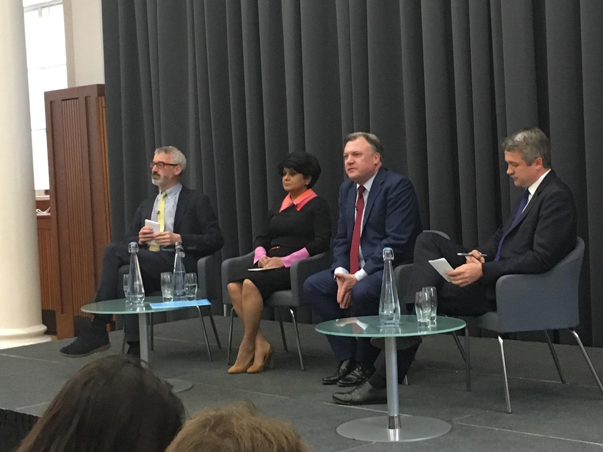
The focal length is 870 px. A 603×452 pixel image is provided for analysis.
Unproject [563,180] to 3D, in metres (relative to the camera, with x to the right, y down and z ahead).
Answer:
(1.41, -0.25, 4.65)

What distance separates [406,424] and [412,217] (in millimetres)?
1221

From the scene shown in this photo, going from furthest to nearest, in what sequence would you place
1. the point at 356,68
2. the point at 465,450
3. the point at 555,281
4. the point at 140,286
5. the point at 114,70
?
the point at 114,70 > the point at 356,68 > the point at 140,286 > the point at 555,281 > the point at 465,450

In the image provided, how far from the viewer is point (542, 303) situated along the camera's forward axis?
3535mm

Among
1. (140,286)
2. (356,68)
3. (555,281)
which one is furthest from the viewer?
(356,68)

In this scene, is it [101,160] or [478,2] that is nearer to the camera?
[478,2]

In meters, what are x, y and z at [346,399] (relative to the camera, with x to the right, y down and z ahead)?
(0.19, 0.75, 3.73)

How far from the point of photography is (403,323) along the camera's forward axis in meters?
3.36

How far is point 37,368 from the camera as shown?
16.5 ft

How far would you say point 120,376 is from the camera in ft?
3.58

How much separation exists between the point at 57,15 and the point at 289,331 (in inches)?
184

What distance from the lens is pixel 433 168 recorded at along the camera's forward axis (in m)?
5.11

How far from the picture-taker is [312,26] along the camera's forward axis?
5711 millimetres

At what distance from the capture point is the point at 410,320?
3.43 metres

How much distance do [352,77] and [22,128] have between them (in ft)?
7.80

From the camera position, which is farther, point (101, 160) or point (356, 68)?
point (101, 160)

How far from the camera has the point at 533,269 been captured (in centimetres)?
354

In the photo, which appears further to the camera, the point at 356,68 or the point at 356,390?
the point at 356,68

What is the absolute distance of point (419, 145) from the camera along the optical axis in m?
5.25

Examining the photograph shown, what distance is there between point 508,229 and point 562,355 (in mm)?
949

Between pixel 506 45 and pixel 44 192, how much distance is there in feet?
16.8

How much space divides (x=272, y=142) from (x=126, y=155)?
4.92 feet

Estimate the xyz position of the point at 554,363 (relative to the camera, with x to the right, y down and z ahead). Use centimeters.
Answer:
(118, 64, 404)
